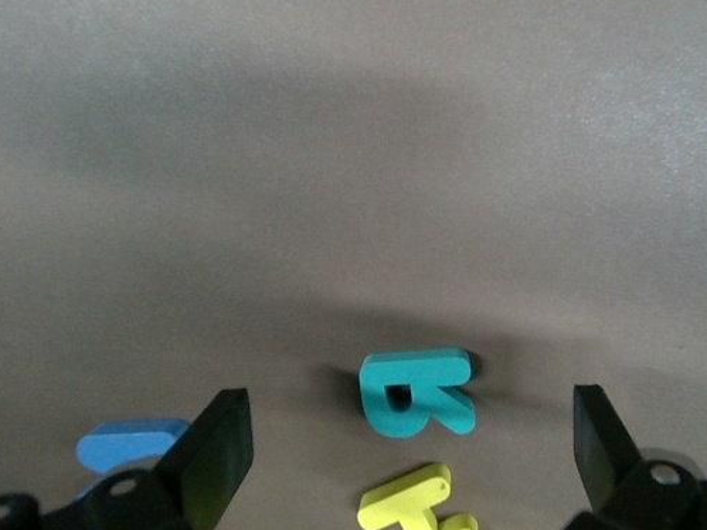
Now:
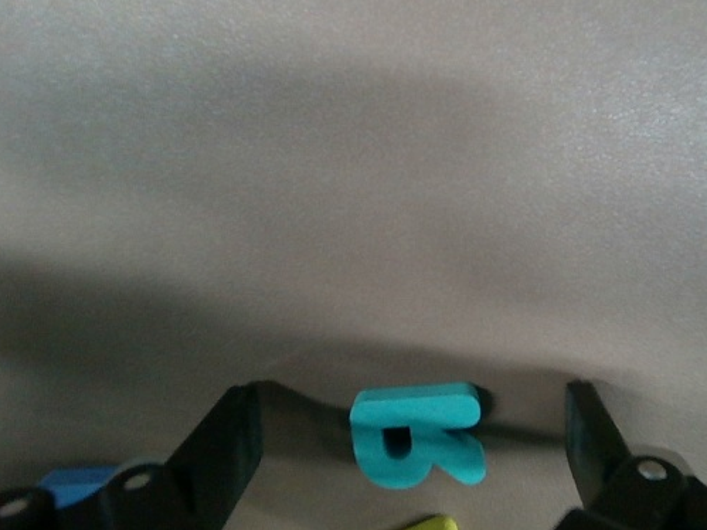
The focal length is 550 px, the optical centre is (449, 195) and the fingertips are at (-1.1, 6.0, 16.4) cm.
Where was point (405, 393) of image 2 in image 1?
[406, 356]
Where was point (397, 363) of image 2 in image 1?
[398, 328]
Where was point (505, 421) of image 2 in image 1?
[491, 380]
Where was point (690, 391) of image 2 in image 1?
[651, 357]
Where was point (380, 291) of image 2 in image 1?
[384, 268]
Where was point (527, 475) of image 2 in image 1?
[511, 427]
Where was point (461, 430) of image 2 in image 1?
[454, 387]
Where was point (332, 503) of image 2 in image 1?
[342, 452]
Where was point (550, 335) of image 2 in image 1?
[531, 307]
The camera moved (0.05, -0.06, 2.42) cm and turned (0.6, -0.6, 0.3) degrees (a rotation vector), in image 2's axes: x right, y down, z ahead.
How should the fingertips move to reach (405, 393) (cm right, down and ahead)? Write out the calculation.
Match in image 1: (406, 356)
Lens distortion: small
Corrected for the turn = (406, 356) rotated by (-0.6, 0.6, -0.3) degrees = (413, 362)
Disparity in y = 362 - 393 = -31 px
Pixels from centre = 362 - 195 = 167 px
Depth = (focal length * move down - pixels from centre * move ahead) / disparity = (550 * (-0.06) - 167 * 2.42) / (-31) = (-33 - 404.14) / (-31) = -437.14 / (-31) = 14.1 cm
Right of the camera = (x - centre x) * depth / focal length = (405 - 449) * 14.1 / 550 = -1.1 cm
Down from the camera = (y - centre y) * depth / focal length = (393 - 195) * 14.1 / 550 = 5.1 cm
From the fingertips = (right, down, depth) - fingertips = (-1.1, 5.1, 14.1) - (-1.1, 6.0, 16.4) = (0.0, -0.9, -2.3) cm
If I closed now, would that point be between the fingertips? maybe
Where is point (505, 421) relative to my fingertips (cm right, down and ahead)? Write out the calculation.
Match in image 1: (491, 380)
Lens distortion: small
Corrected for the turn = (491, 380) rotated by (-0.6, 0.6, -0.3) degrees = (498, 386)
Disparity in y = 386 - 421 = -35 px
Pixels from centre = 386 - 195 = 191 px
Depth = (focal length * move down - pixels from centre * move ahead) / disparity = (550 * (-0.06) - 191 * 2.42) / (-35) = (-33 - 462.22) / (-35) = -495.22 / (-35) = 14.1 cm
Right of the camera = (x - centre x) * depth / focal length = (505 - 449) * 14.1 / 550 = 1.4 cm
Down from the camera = (y - centre y) * depth / focal length = (421 - 195) * 14.1 / 550 = 5.8 cm
From the fingertips = (right, down, depth) - fingertips = (1.4, 5.8, 14.1) - (-1.1, 6.0, 16.4) = (2.5, -0.2, -2.3) cm
If I closed now, would that point be between the fingertips? maybe
